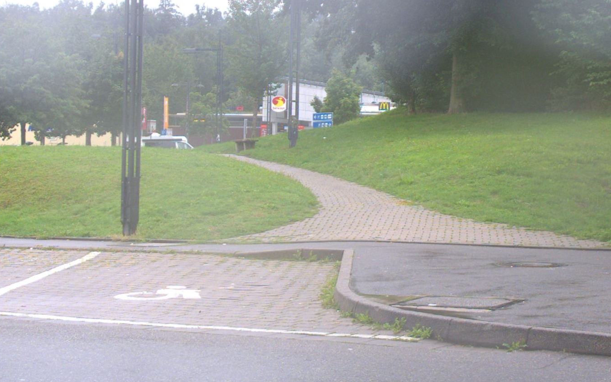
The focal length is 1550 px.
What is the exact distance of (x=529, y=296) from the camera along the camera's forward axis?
14.1m

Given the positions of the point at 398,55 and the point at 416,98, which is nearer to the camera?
the point at 398,55

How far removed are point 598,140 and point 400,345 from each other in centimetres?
2228

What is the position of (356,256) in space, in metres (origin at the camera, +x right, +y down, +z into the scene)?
(0.62, 0.79, 18.85)

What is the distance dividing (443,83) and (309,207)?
82.5 ft

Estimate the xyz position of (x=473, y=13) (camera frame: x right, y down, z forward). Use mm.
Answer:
(4976, -5209, 46015)

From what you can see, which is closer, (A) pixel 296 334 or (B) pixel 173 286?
(A) pixel 296 334

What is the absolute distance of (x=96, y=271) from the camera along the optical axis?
60.3ft

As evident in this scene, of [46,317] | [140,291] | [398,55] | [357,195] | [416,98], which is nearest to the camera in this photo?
[46,317]

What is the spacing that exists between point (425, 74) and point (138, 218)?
31.5 metres

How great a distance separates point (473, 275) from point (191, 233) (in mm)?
7923

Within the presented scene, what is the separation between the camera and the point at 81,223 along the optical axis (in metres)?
25.3

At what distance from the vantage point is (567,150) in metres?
31.2

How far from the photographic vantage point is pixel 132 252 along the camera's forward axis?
20552 millimetres

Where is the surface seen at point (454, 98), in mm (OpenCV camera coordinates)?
(4844, -2982, 50409)

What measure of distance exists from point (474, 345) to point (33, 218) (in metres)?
15.6

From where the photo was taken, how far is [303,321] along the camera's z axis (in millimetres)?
13302

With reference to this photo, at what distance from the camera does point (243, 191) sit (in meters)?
26.6

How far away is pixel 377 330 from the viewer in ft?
42.2

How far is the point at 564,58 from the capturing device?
48.1 m

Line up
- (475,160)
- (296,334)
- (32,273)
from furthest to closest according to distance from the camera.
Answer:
(475,160) > (32,273) > (296,334)

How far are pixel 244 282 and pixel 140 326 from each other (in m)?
3.49

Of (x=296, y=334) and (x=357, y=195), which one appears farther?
(x=357, y=195)
